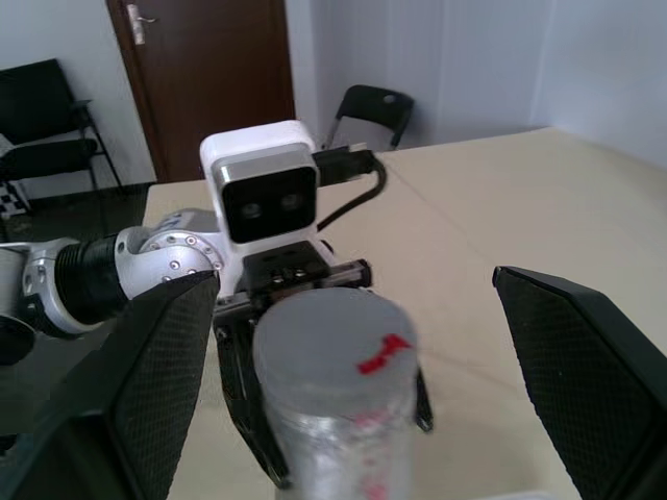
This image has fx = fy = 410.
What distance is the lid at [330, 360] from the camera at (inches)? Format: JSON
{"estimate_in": 4.2}
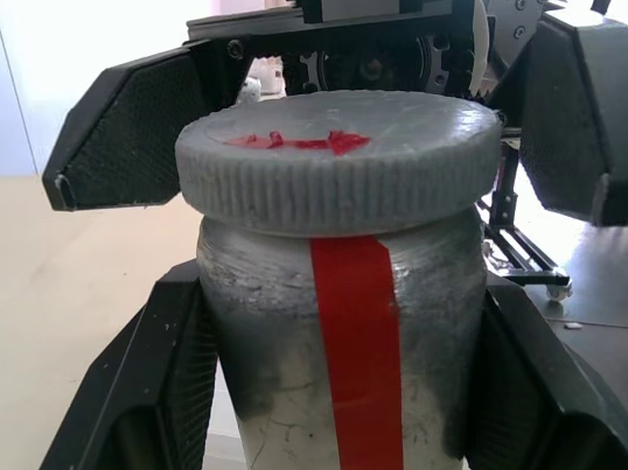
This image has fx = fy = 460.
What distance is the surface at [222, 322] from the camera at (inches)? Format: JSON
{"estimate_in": 2.8}
